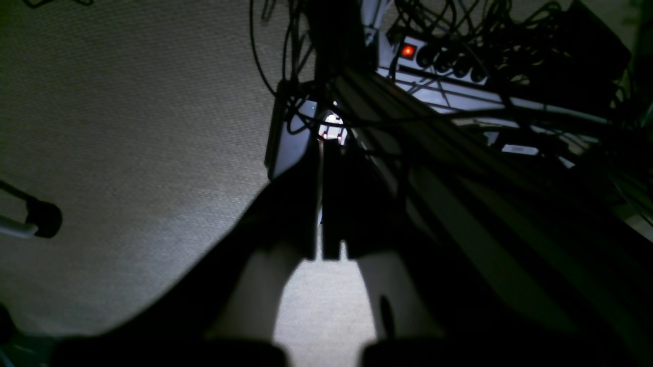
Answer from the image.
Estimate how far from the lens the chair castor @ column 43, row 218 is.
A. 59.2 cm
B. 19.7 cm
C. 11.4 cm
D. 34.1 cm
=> A
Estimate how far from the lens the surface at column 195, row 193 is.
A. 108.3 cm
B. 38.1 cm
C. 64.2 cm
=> C
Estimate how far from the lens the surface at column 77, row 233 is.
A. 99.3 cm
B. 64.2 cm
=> B
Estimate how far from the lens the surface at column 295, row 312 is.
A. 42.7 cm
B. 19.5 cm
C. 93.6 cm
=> C
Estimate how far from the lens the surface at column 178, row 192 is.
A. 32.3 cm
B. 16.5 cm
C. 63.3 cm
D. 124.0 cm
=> C
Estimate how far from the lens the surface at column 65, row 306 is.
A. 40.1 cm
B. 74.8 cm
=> B
